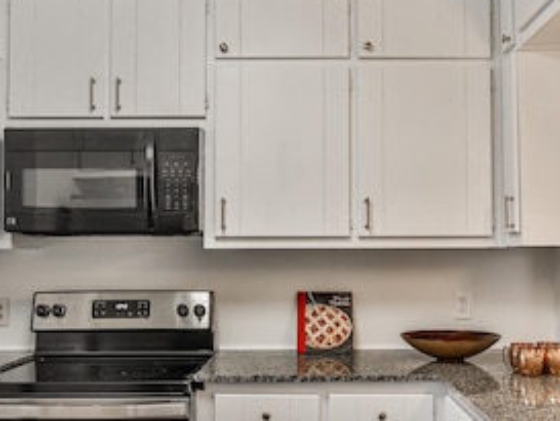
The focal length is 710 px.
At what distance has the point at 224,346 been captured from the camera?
117 inches

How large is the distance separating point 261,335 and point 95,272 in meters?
0.75

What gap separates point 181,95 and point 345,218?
78 centimetres

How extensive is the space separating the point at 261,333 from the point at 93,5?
4.78 feet

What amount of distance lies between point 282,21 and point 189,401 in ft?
4.74

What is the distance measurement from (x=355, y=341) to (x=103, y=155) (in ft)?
4.16

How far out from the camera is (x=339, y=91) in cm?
273

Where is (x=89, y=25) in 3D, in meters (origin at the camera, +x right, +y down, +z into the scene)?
(-0.72, -0.70, 2.79)

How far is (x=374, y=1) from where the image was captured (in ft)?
9.02

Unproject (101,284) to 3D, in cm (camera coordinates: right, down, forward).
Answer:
(-74, 31, 302)

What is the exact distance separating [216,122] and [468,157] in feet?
3.19

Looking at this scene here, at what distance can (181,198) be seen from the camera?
267cm

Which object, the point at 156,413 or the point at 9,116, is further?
the point at 9,116

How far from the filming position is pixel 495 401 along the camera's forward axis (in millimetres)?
1918

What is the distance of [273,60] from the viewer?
108 inches

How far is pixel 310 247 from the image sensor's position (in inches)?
107

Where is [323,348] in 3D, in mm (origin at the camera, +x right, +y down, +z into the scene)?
(180, 566, 2880)

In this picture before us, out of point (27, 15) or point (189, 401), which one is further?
point (27, 15)

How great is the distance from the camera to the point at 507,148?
2.63m

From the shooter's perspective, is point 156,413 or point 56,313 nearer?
point 156,413

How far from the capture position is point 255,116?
8.97ft
